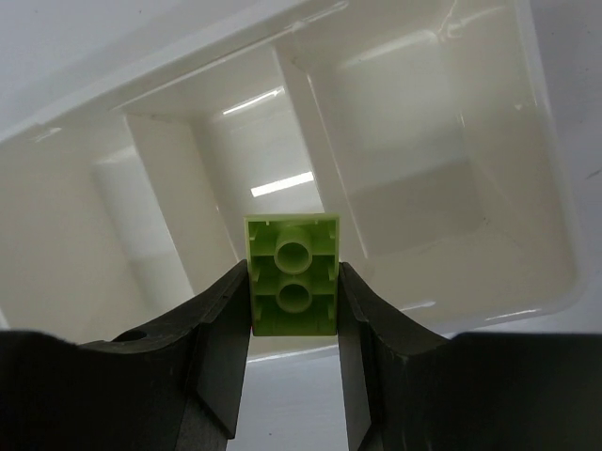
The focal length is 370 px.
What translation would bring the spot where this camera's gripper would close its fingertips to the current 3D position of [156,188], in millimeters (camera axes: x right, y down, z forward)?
(-75, -37, 46)

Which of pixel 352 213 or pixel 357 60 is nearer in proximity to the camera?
pixel 357 60

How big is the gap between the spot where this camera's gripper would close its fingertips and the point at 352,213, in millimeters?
96

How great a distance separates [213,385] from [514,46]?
0.479 feet

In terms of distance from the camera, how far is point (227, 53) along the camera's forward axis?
15.3 cm

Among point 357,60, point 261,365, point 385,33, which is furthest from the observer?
point 261,365

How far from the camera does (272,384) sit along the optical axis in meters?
0.286

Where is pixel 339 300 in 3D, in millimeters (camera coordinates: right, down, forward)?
(10, 27, 128)

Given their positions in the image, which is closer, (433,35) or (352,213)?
(433,35)

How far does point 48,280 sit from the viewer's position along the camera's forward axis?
0.228 metres

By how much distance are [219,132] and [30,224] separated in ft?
0.424

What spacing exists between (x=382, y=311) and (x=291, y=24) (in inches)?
4.59

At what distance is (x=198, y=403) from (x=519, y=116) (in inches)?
5.66

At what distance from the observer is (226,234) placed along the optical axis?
248 mm

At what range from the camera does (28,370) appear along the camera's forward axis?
0.117ft

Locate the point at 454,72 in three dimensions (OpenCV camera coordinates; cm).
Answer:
(8.0, -8.2, 20.1)

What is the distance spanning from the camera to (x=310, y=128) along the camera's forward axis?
227mm

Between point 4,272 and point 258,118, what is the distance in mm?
172

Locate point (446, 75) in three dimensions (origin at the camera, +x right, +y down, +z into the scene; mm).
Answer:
(77, -83, 206)

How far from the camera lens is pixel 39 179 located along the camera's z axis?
234 millimetres

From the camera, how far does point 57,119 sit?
0.557ft

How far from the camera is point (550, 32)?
194 mm

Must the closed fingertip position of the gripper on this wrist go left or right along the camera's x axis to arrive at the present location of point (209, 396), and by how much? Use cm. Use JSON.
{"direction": "left", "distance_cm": 1.7}

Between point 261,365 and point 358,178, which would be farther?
point 261,365

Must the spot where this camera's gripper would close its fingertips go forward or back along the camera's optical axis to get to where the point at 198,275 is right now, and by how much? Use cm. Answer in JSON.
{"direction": "forward", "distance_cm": 6.3}

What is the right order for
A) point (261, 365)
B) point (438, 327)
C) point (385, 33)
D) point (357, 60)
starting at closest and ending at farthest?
point (438, 327) < point (385, 33) < point (357, 60) < point (261, 365)

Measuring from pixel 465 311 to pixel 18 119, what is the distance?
33.2 cm
